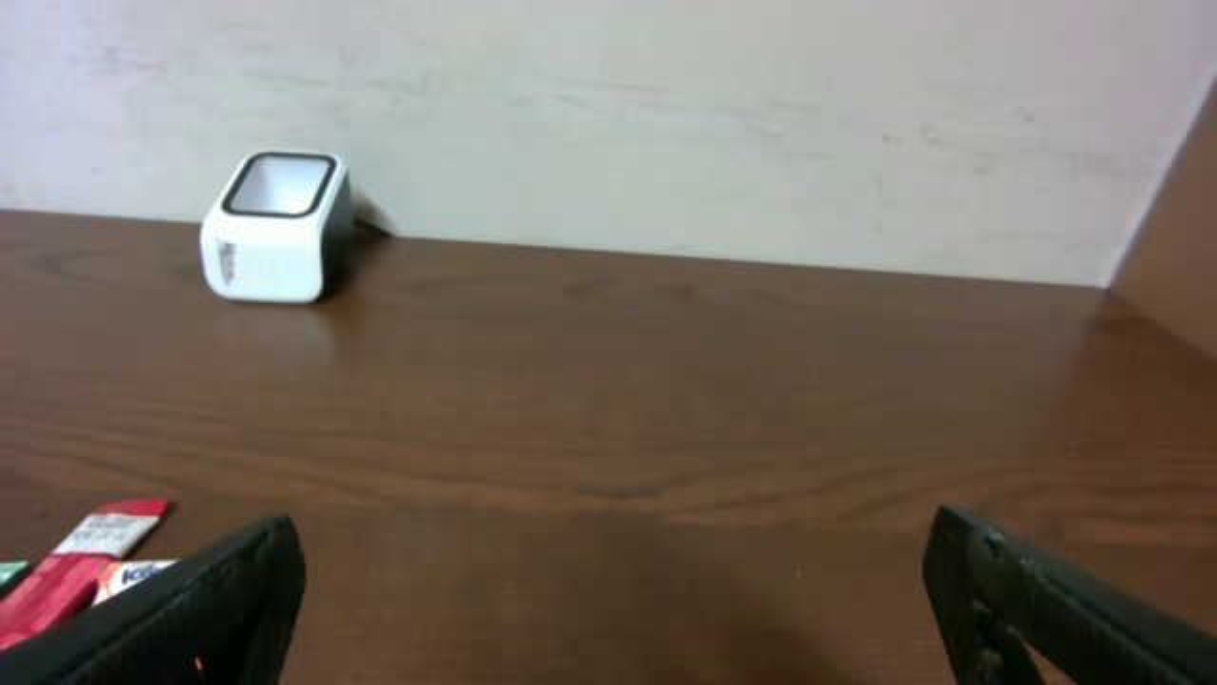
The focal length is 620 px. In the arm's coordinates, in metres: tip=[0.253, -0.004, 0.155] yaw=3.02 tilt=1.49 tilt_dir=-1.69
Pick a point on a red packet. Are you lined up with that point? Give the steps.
Red packet: at (52, 592)
Going straight down, the gripper lands: below the image
Offset right in the image ≈ -0.217 m
Offset up in the image ≈ 0.098 m
Image right, in the arm's axes = (cos(yaw), sin(yaw)) = (cos(3.02), sin(3.02)) = (-0.993, 0.121)
Image up, in the arm's axes = (-sin(yaw), cos(yaw)) = (-0.121, -0.993)
Move = offset right × image right + offset up × image up = -0.217 × (-0.993, 0.121) + 0.098 × (-0.121, -0.993) = (0.204, -0.124) m
New position = tip + move = (0.253, -0.004) + (0.204, -0.124) = (0.457, -0.128) m
Distance to move = √(0.204² + (-0.124)²) = 0.239 m
Lined up (within 0.02 m)? 0.239 ≥ 0.02, so no
